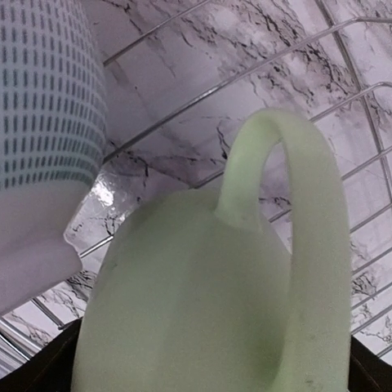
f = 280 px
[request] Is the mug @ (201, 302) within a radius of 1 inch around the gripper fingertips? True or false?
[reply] False.
